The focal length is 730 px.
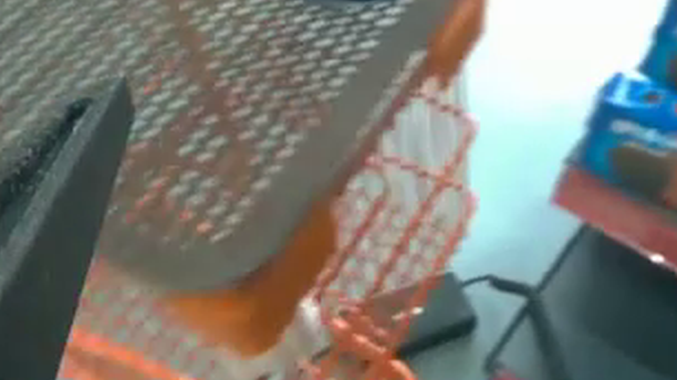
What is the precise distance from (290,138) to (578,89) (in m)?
1.129

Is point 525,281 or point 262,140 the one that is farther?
point 525,281

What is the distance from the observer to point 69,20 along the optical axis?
0.429 metres

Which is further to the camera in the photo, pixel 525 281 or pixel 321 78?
pixel 525 281

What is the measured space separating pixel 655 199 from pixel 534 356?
1.367 ft

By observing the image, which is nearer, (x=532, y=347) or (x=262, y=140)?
(x=262, y=140)

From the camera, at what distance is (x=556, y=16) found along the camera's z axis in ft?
4.932

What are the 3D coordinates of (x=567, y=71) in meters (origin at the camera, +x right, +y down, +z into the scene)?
(0.448, -0.232, 1.402)

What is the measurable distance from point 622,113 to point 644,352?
0.517 m

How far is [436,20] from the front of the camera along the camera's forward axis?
33.8 centimetres

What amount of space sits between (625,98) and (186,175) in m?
0.412

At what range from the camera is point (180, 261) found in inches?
10.91

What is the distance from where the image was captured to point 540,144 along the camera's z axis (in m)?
1.311

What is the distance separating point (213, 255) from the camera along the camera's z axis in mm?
281

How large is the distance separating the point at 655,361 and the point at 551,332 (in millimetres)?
147

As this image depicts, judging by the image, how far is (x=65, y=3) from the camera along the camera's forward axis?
43.8 cm

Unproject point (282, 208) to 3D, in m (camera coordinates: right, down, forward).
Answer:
(-0.023, 0.007, 0.293)

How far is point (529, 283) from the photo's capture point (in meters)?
1.136

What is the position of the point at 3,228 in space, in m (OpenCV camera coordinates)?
(-0.045, 0.005, 0.098)

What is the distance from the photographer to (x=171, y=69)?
0.406 meters

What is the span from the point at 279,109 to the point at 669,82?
49.3 centimetres
